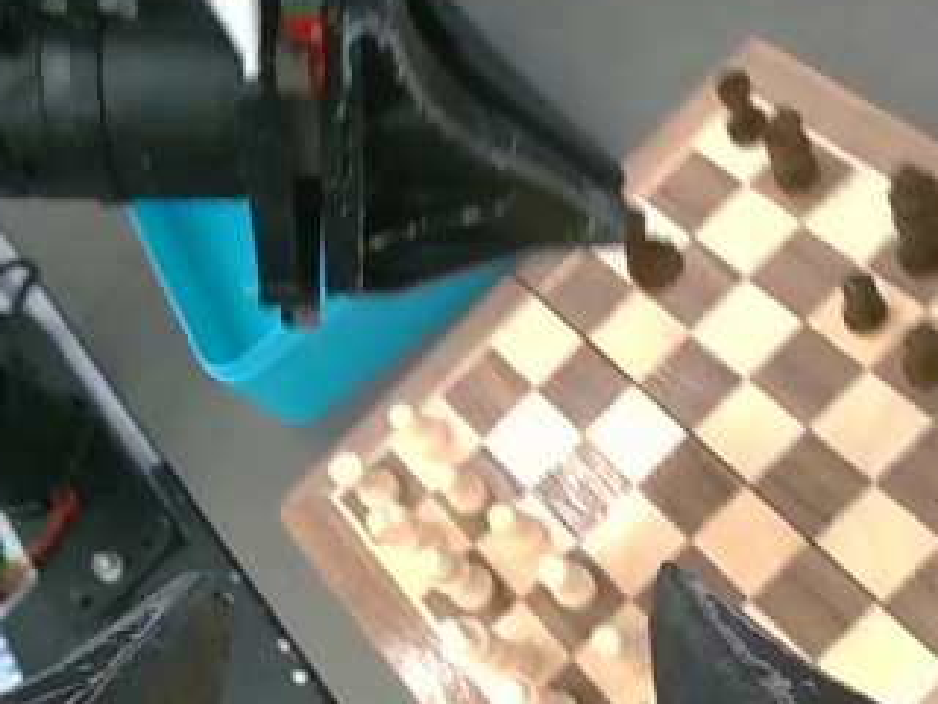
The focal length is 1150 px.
Best lateral move for the gripper to line up with the blue tray at [297, 376]: left.
In camera directions, the blue tray at [297, 376] must be moved to the board at [707, 426] by 16.4 cm right, 2.3 cm down and 8.5 cm back.
